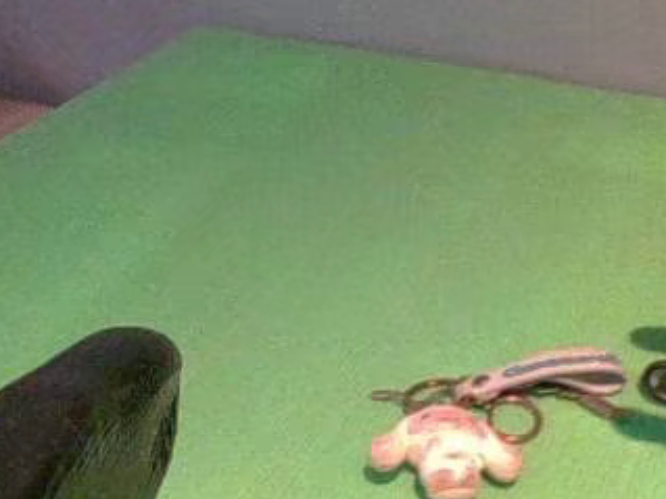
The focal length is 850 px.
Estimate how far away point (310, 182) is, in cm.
49.4
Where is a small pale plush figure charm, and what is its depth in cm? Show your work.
Position in the image: (452, 447)
Opposite edges: (426, 493), (470, 415)
Span in the image = √((470 - 426)² + (493 - 415)²) = 90 px
Real span ≈ 3.5 cm
Depth = focal length · real span / span in the image = 850 · 3.5 / 90 = 33.1 cm
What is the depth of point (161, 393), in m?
0.093
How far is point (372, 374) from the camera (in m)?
0.371
